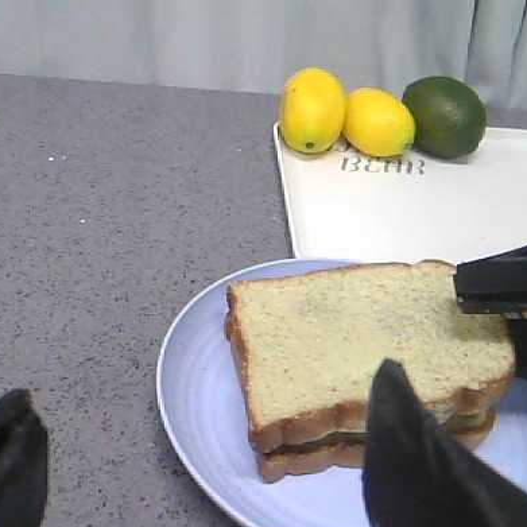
To drag the lime toward the centre of the photo, which way should it be pulled, left or right?
left
Once the photo is flipped top to bottom, which side of the frame holds the lime, left or right?
right
